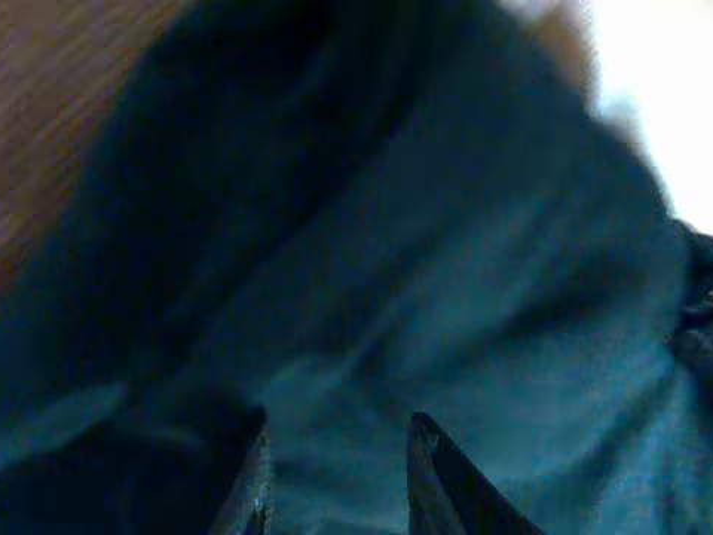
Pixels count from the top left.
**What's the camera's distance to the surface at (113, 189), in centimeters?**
9.6

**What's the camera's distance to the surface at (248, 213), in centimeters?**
11.1

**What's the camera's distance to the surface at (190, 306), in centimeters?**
10.7

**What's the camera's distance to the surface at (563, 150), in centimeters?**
15.4

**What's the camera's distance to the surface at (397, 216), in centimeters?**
12.7

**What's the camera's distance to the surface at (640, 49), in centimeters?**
18.5

